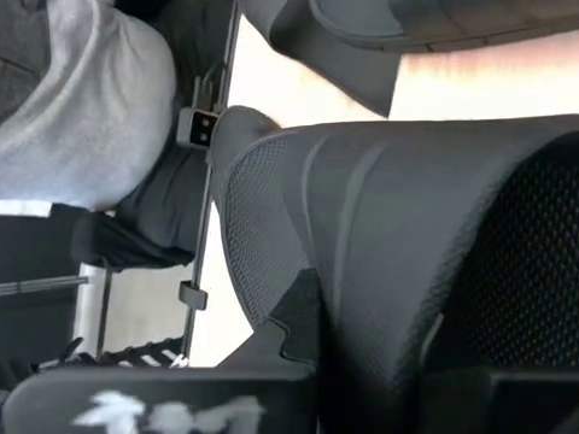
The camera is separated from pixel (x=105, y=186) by 33 in.
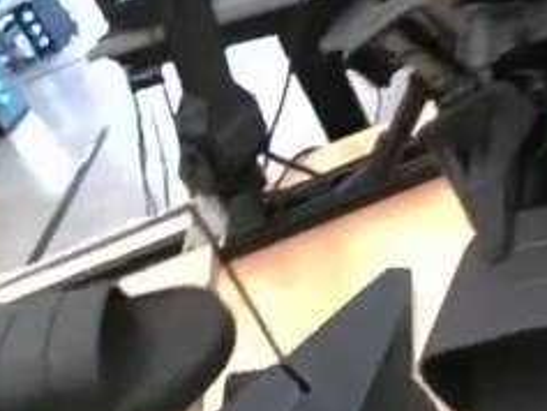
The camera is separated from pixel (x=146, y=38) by 52 in.
